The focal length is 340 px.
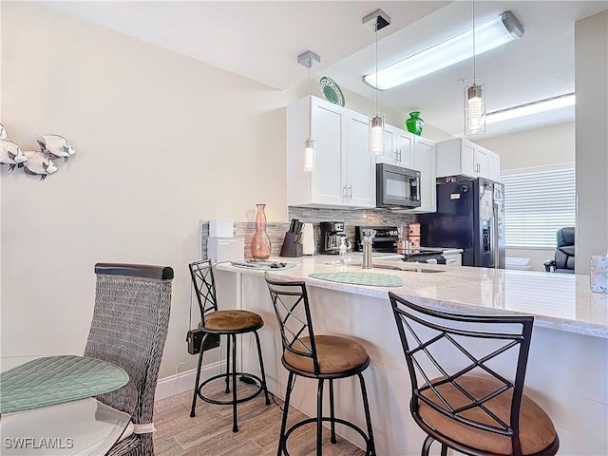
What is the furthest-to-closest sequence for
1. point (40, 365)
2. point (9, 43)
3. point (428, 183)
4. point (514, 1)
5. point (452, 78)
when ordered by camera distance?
point (428, 183) → point (452, 78) → point (514, 1) → point (9, 43) → point (40, 365)

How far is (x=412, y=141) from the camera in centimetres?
404

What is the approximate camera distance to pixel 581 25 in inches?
103

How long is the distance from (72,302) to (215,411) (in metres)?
1.11

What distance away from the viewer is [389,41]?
2820 millimetres

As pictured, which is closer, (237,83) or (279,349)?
(279,349)

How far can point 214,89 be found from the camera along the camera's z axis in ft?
8.81

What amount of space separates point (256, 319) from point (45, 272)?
4.07 feet

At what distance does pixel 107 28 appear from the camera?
2.16 m

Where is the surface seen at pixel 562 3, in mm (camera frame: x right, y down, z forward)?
(1851, -1607, 2402)

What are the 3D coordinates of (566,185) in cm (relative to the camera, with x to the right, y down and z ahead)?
(425, -68, 543)

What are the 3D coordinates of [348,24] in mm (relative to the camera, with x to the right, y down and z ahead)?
(276, -1273, 2098)

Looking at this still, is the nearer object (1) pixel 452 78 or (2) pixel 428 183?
(1) pixel 452 78

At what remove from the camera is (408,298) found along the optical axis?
127 cm

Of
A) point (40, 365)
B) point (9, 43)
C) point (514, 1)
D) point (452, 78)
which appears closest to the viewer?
point (40, 365)

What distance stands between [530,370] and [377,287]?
23.5 inches

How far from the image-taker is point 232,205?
9.17 feet

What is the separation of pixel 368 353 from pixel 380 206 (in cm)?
218

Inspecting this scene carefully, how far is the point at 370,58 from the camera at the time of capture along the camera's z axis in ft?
10.3

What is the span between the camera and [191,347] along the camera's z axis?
2.32 m

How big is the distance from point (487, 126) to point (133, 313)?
5.89m

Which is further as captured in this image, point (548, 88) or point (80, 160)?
point (548, 88)

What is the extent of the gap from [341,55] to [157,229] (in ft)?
6.02
